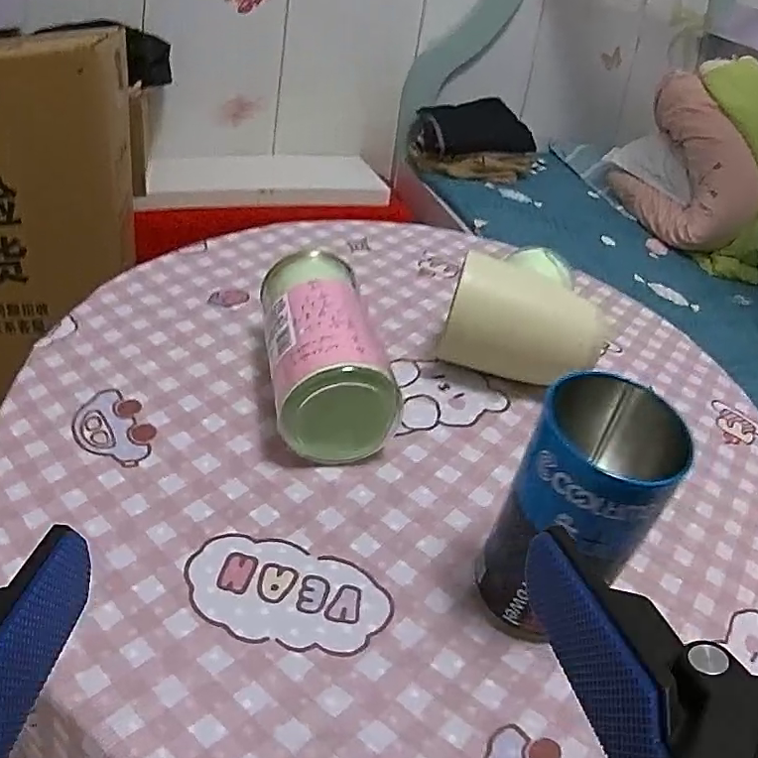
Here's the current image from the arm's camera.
The image puts the cardboard box at a depth of 985 millimeters.
The span of the cream cup @ x=515, y=318 from edge to edge is 72 millimeters.
From the blue metal cup @ x=585, y=496 to the pink checked cloth @ x=308, y=679 it is 135 millimeters.
Along the camera's viewing axis, the blue metal cup @ x=585, y=496 is 197 millimeters out.
The straight-line distance between the cardboard box @ x=9, y=214 and the cream cup @ x=515, y=318 is 941 millimeters.
Judging by eye, the cream cup @ x=515, y=318 is 369 millimeters from the camera.
